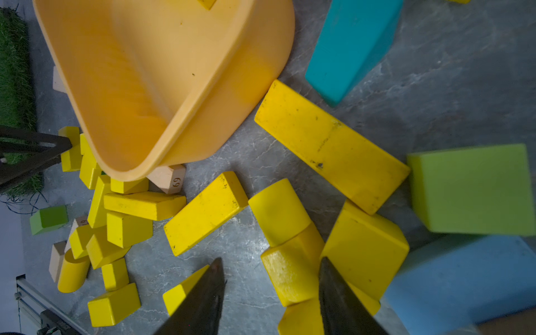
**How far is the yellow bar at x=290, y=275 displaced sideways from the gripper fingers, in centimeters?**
Right by 1.1 centimeters

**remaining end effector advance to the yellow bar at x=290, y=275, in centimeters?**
Roughly 0.5 centimeters

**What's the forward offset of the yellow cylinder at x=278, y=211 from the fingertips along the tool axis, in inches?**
Roughly 1.0 inches

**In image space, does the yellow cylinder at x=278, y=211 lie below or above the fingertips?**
Above

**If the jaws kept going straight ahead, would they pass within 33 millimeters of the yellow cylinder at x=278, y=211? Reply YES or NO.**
YES

